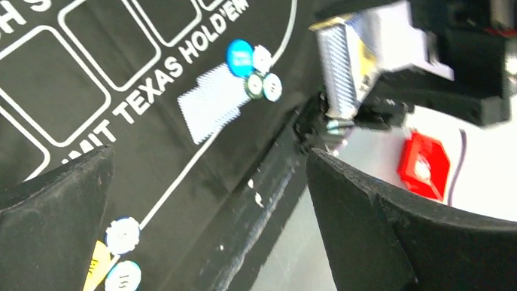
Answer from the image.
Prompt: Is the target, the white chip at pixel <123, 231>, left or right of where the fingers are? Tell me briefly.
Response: Left!

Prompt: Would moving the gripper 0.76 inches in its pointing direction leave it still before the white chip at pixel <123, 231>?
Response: yes

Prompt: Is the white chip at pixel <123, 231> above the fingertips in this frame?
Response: No

